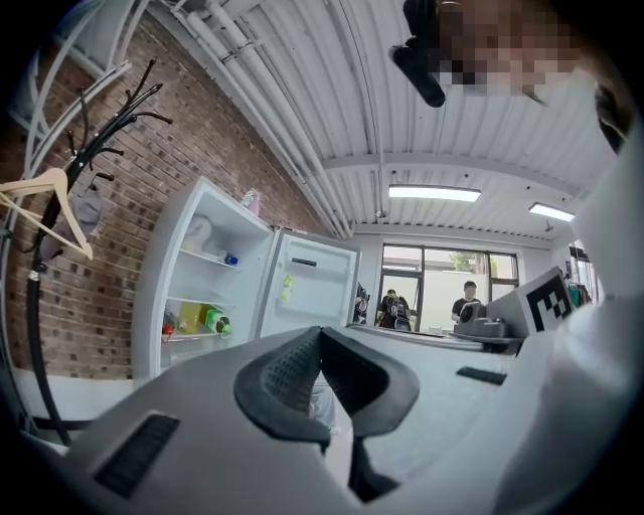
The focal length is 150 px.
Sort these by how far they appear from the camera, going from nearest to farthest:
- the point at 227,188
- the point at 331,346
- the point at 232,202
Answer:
the point at 331,346 → the point at 232,202 → the point at 227,188

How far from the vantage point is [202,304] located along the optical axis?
0.784 meters

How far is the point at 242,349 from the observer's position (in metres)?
0.070

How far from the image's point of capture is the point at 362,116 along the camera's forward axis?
1.230m

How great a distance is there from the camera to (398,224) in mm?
3158

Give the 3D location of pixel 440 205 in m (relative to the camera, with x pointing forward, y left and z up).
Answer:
(2.246, -2.098, 0.899)

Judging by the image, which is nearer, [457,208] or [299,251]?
[299,251]

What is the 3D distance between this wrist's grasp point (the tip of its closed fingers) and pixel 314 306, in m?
0.680

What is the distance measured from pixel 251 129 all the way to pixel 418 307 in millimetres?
4101

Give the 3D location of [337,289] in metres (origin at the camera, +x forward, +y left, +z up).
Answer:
(0.810, -0.082, -0.181)

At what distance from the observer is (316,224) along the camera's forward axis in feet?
8.898

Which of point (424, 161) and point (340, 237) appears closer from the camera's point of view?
point (424, 161)

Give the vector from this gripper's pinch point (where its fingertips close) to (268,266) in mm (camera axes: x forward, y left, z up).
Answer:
(664, 294, 0)

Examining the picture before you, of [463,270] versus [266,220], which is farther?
[463,270]

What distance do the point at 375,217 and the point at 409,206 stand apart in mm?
754

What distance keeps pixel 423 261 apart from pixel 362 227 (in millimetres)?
1611

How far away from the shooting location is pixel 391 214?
287.9 centimetres

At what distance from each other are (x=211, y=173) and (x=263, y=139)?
77.2 centimetres

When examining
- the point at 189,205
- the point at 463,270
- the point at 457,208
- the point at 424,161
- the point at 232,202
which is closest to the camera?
the point at 189,205

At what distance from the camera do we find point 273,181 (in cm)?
157.8

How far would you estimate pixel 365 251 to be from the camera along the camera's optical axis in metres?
3.368

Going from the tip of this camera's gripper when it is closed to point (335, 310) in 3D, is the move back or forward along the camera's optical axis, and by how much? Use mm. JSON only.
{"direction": "forward", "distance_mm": 674}

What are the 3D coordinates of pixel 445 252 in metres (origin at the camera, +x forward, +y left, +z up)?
(2.981, -2.853, 0.069)

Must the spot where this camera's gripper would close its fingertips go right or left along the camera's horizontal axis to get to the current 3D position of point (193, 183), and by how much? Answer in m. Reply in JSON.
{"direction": "left", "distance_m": 0.516}

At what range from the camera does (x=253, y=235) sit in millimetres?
868

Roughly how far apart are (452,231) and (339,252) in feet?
10.992

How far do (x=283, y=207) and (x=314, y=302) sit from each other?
1412 millimetres
